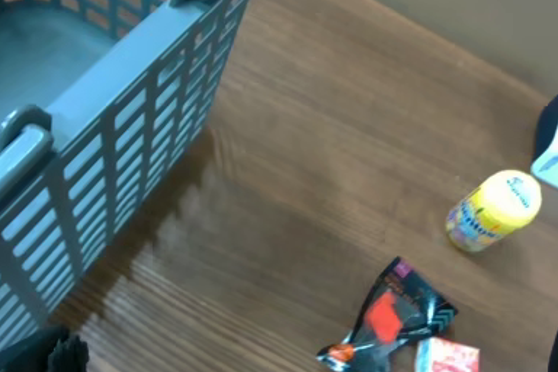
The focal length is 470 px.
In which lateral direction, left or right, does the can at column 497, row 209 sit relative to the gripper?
right
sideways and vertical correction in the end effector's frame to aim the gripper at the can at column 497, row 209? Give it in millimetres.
right 176, then down 152
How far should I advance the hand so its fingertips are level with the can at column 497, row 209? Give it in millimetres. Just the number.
327
